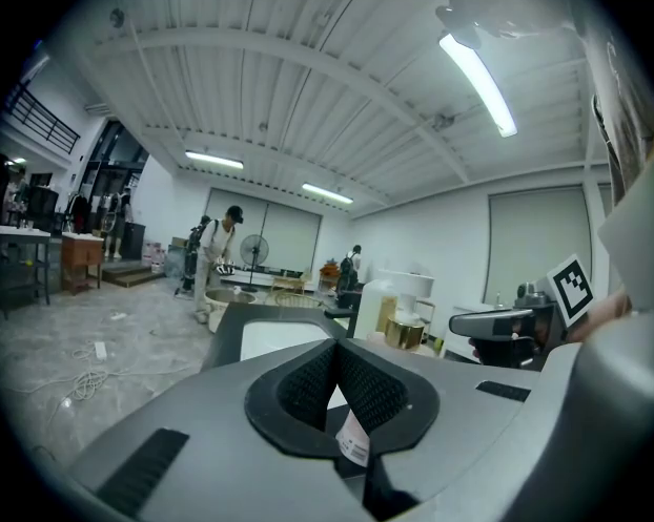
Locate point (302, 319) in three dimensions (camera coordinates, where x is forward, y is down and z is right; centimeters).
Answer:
(69.5, 26.7, -11.3)

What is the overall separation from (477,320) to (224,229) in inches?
89.01

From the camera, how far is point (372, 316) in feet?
1.27

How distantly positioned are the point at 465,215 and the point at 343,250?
377.1 cm

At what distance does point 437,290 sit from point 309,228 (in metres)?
4.00

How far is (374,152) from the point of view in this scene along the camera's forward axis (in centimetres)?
234.7

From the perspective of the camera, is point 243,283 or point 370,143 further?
point 243,283

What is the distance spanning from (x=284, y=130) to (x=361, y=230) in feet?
11.71

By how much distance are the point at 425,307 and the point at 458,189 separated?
7.737 feet

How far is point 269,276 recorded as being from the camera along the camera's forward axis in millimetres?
4380

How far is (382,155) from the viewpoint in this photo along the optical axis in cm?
238.7

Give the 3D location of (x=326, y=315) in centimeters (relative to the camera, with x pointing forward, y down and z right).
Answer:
(45.4, 16.1, -0.2)

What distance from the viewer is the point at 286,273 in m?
4.90

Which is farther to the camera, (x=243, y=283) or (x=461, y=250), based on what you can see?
(x=243, y=283)

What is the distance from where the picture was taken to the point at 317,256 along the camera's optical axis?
5.14m

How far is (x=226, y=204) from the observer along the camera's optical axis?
13.423 ft

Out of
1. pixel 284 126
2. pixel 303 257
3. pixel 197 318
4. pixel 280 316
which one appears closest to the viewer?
pixel 280 316

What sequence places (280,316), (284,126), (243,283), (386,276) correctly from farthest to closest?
(243,283) > (284,126) > (280,316) > (386,276)

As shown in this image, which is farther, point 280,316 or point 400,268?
point 400,268

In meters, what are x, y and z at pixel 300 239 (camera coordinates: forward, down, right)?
(5.016, -0.671, -0.854)

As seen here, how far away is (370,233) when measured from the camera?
453.3cm

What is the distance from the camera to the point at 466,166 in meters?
1.91

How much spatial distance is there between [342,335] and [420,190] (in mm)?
3618
